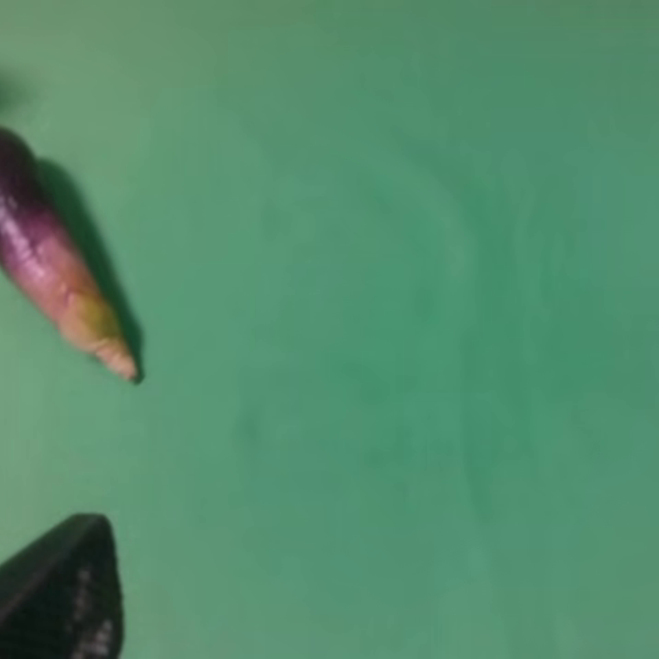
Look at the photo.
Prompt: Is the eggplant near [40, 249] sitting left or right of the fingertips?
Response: left

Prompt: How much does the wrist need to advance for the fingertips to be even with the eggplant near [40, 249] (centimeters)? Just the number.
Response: 29.1

